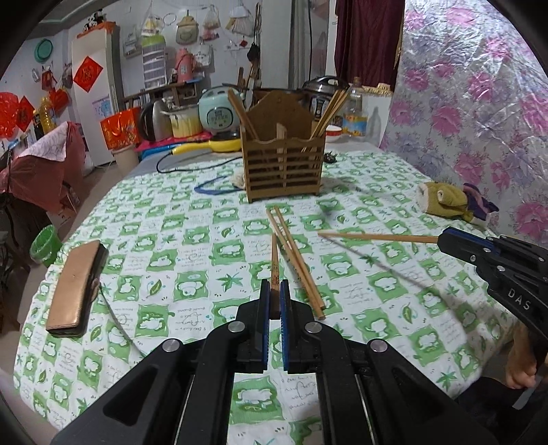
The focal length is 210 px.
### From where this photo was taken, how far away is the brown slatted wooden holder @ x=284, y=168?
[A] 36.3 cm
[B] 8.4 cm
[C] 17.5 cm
[A] 36.3 cm

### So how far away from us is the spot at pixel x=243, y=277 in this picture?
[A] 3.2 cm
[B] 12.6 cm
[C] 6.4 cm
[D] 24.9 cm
[D] 24.9 cm

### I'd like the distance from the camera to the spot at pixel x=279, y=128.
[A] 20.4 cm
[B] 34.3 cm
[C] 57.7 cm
[B] 34.3 cm

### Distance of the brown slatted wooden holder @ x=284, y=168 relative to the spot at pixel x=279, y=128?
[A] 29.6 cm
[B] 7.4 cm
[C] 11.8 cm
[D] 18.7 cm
[B] 7.4 cm

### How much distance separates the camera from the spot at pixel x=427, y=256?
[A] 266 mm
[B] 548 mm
[A] 266 mm

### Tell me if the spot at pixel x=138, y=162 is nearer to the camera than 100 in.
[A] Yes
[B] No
[A] Yes

